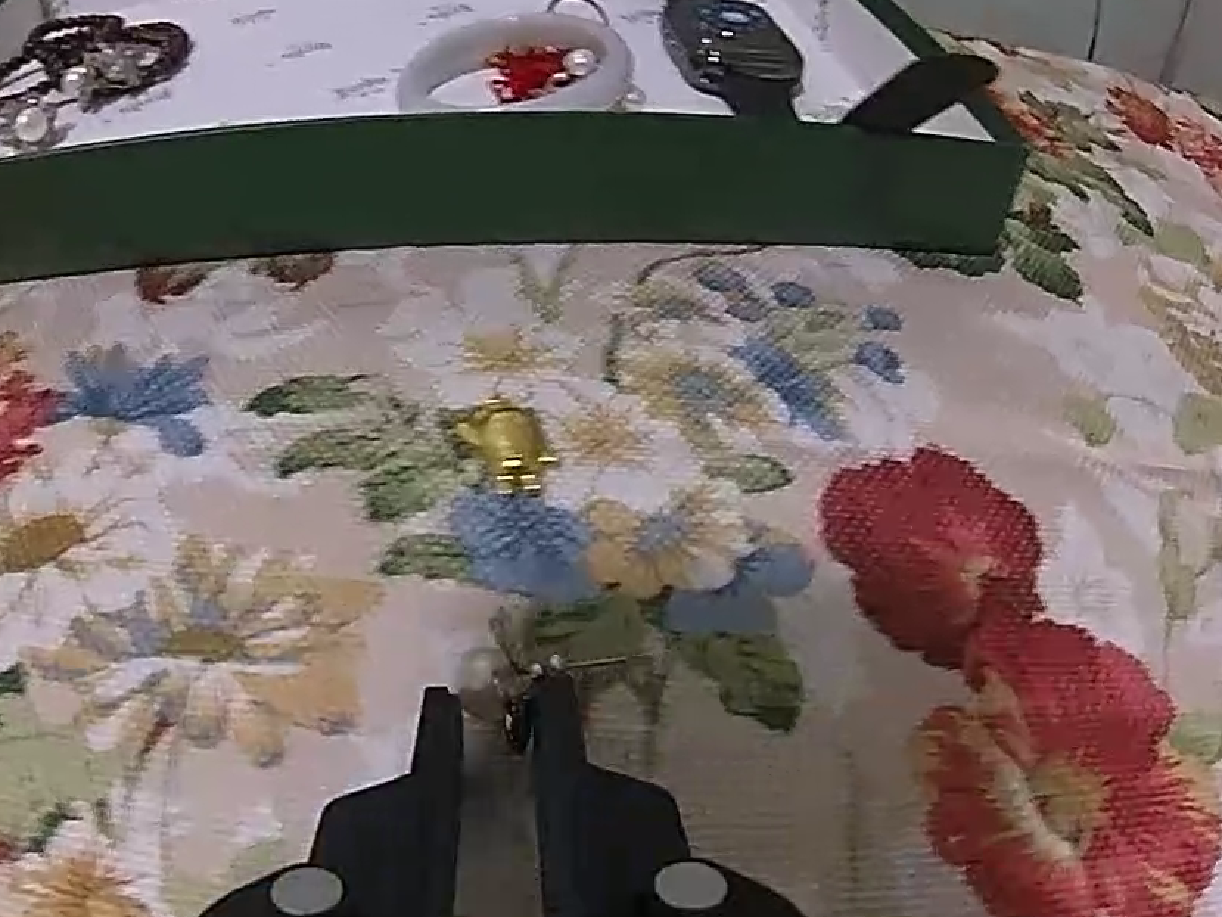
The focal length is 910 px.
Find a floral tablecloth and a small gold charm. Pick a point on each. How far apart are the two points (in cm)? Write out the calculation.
Floral tablecloth: pixel (1006, 386), depth ≈ 17.9 cm
Small gold charm: pixel (512, 441), depth ≈ 16.1 cm
Gap in the image plane ≈ 11.2 cm
Depth gap = 17.9 - 16.1 = 1.8 cm
Total distance = √(gap in the image plane² + depth gap²) = √(11.2² + 1.8²) = 11.3 cm
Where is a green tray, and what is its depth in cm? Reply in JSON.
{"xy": [401, 210], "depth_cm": 19.5}
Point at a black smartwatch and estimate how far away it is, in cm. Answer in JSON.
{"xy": [725, 40], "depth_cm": 25.3}
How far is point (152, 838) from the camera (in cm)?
11.6
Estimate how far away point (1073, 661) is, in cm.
13.5
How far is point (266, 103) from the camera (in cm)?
25.3
